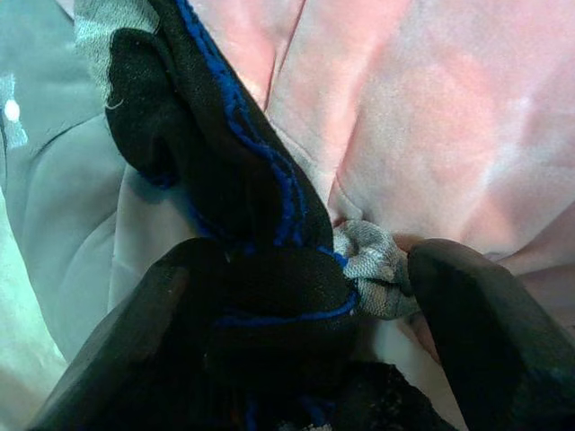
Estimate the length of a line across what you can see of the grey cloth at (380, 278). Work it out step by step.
Actual size ≈ 3.1 cm
Endpoints: (356, 219), (397, 317)
Size in pixels = √((397 − 356)² + (317 − 219)²) = 106 px
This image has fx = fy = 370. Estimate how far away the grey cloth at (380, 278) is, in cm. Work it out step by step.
Distance from the camera = focal length × actual size ÷ size in pixels = 370 × 3.1 ÷ 106 = 10.8 cm
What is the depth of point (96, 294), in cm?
14.8
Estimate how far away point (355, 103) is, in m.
0.10
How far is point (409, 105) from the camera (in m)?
0.10
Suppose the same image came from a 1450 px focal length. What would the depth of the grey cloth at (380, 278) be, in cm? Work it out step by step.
Distance from the camera = focal length × actual size ÷ size in pixels = 1450 × 3.1 ÷ 106 = 42.4 cm
